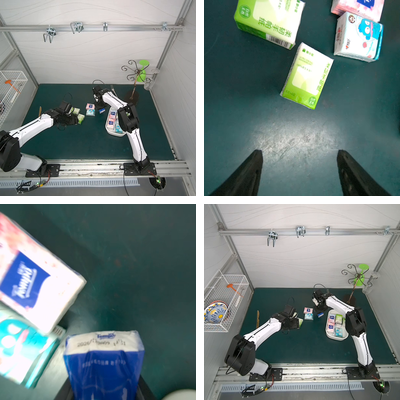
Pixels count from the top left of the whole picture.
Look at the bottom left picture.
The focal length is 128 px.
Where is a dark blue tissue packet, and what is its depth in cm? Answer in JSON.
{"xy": [103, 366], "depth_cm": 6.3}
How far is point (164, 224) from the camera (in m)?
0.127
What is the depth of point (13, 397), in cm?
15.1
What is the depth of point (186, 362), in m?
0.152
